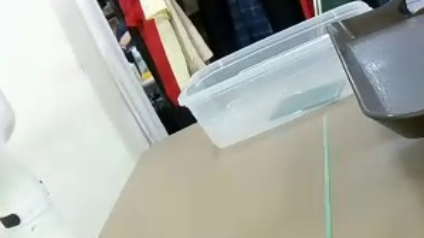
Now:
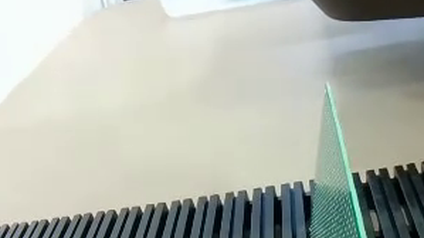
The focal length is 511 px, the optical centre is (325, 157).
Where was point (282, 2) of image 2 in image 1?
[324, 110]
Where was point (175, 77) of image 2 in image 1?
[246, 218]
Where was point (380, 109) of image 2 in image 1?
out of view
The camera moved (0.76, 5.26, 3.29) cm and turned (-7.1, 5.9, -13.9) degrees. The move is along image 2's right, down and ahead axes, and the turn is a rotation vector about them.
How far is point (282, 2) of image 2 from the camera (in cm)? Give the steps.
Match in image 1: (324, 110)
Lens distortion: too large to triangulate
Depth by eye ≈ 71.0 cm
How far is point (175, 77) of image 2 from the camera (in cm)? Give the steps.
Match in image 1: (246, 218)
Lens distortion: too large to triangulate
Depth by eye ≈ 51.0 cm
